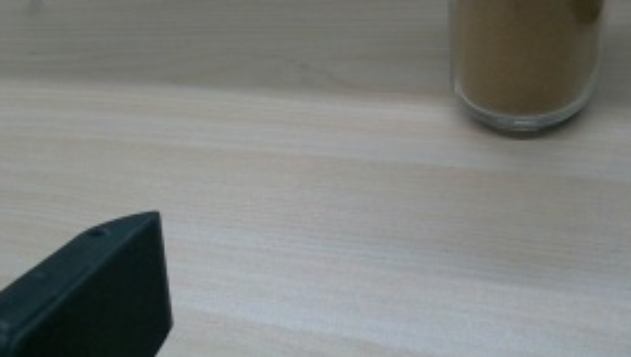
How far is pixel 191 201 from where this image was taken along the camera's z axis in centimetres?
21.3

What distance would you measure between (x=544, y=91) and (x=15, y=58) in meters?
0.32

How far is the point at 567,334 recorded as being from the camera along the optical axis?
139 millimetres

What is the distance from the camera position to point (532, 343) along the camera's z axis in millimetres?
139

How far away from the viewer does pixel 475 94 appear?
0.20 meters

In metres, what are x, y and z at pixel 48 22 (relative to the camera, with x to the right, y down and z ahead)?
(-0.180, -0.106, 0.374)

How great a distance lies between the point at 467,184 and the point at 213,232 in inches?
3.79

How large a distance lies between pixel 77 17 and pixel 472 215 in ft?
1.02

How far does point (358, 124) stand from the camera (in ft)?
0.74

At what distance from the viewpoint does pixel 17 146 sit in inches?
10.55

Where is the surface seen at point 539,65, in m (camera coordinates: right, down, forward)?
(0.081, -0.041, 0.179)

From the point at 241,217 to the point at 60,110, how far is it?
5.66 inches

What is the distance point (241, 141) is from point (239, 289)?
0.257ft

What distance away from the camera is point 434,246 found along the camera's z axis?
171mm

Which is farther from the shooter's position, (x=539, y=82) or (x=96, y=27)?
(x=96, y=27)

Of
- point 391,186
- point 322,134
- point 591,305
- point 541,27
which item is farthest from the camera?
point 322,134

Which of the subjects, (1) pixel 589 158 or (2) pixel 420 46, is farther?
(2) pixel 420 46

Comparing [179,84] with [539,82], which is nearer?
[539,82]

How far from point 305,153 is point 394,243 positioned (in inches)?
2.46

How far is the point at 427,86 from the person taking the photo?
235 millimetres

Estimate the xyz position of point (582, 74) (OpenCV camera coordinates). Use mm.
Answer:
(101, -39, 187)

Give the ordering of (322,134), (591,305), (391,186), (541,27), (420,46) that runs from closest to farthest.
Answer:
(591,305), (541,27), (391,186), (322,134), (420,46)

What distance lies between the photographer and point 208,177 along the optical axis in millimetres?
221
